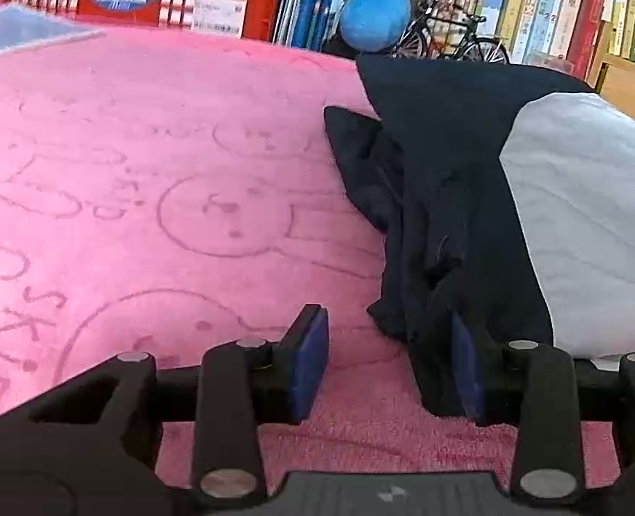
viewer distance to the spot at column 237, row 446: 7.2 cm
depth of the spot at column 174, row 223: 21.1 cm
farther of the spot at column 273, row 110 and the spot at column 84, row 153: the spot at column 273, row 110
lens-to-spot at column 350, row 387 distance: 15.2 cm
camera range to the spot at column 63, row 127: 27.3 cm
